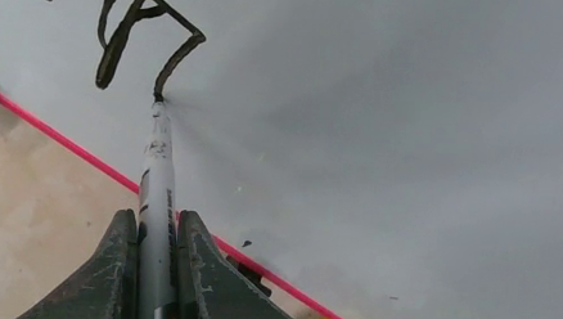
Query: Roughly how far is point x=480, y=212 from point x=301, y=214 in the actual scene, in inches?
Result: Approximately 2.4 in
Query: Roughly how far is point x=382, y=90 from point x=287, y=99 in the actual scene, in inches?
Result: Approximately 1.1 in
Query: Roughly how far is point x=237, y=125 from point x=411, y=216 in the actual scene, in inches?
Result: Approximately 2.5 in
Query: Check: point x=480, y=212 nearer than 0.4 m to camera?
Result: Yep
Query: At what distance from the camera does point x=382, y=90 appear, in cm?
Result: Approximately 15.3 cm
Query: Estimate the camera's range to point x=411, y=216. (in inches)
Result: Approximately 7.4 in
